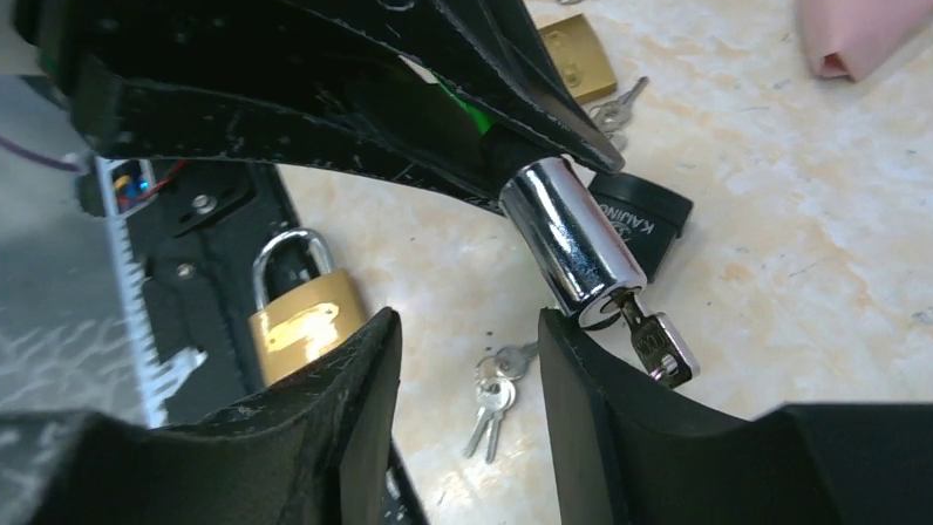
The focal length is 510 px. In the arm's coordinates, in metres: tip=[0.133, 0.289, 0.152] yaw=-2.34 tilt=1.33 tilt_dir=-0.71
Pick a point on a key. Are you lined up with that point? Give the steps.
Key: pixel (610, 114)
Where the gripper would land if it went straight down: (535, 395)
Offset right in the image ≈ 0.057 m
Offset up in the image ≈ 0.173 m
Image right, in the arm's axes = (cos(yaw), sin(yaw)) = (cos(-2.34), sin(-2.34)) = (-0.696, -0.718)
Image up, in the arm's axes = (-sin(yaw), cos(yaw)) = (0.718, -0.696)
Move = offset right × image right + offset up × image up = 0.057 × (-0.696, -0.718) + 0.173 × (0.718, -0.696) = (0.085, -0.161) m
Target = tip + move = (0.133, 0.289) + (0.085, -0.161) = (0.218, 0.128) m
Distance to move = √(0.085² + (-0.161)²) = 0.182 m
Lined up (within 0.02 m)? 0.182 ≥ 0.02, so no
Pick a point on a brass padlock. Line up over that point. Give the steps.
Brass padlock: pixel (302, 325)
Where the gripper would land if it went straight down: (535, 395)
Offset right in the image ≈ -0.133 m
Offset up in the image ≈ 0.041 m
Image right, in the arm's axes = (cos(yaw), sin(yaw)) = (cos(-2.34), sin(-2.34)) = (-0.696, -0.718)
Image up, in the arm's axes = (-sin(yaw), cos(yaw)) = (0.718, -0.696)
Move = offset right × image right + offset up × image up = -0.133 × (-0.696, -0.718) + 0.041 × (0.718, -0.696) = (0.122, 0.067) m
Target = tip + move = (0.133, 0.289) + (0.122, 0.067) = (0.255, 0.356) m
Distance to move = √(0.122² + 0.067²) = 0.139 m
Lined up already (within 0.02 m)? 0.139 ≥ 0.02, so no
